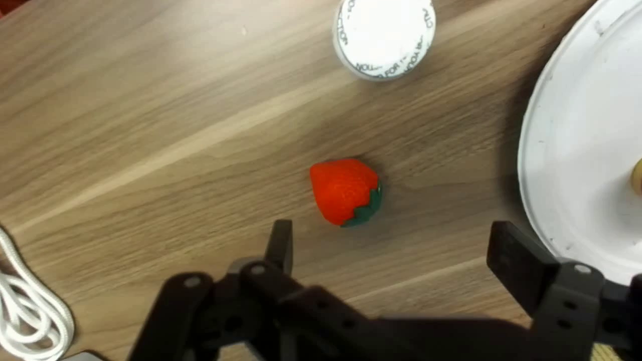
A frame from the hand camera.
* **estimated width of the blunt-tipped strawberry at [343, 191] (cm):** 4.2
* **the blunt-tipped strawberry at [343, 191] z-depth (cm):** 21.8
